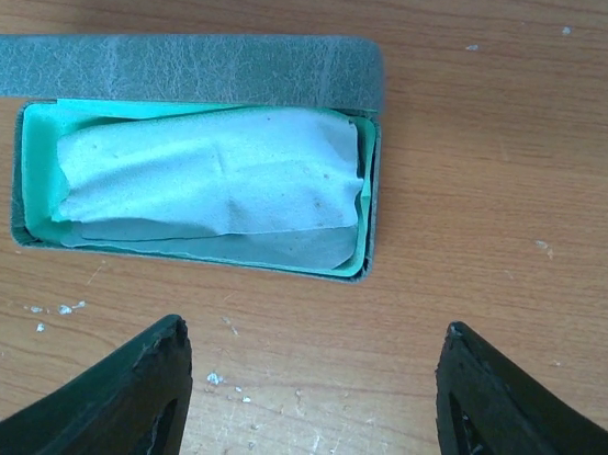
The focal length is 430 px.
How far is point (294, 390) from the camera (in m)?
0.187
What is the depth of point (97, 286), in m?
0.203
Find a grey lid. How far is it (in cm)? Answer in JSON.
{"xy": [272, 70], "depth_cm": 10.3}
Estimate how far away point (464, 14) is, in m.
0.173
